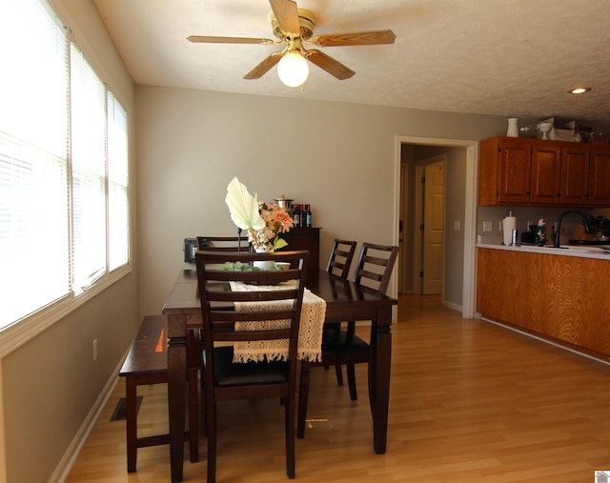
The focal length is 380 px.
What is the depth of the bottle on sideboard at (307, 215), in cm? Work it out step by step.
Opposite edges: (307, 204), (308, 227)
True size ≈ 25.1 cm
Size in the image = √((308 - 307)² + (227 - 204)²) = 23 px
Distance from the camera = focal length × true size / size in the image = 380 × 25.1 / 23 = 414.7 cm
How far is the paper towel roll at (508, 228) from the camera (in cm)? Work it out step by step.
Opposite edges: (509, 215), (510, 244)
True size ≈ 33.9 cm
Size in the image = √((510 - 509)² + (244 - 215)²) = 29 px
Distance from the camera = focal length × true size / size in the image = 380 × 33.9 / 29 = 444.2 cm
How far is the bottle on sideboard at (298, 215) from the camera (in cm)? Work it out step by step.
Opposite edges: (298, 203), (298, 227)
True size ≈ 24.8 cm
Size in the image = 227 - 203 = 24 px
Distance from the camera = focal length × true size / size in the image = 380 × 24.8 / 24 = 392.7 cm
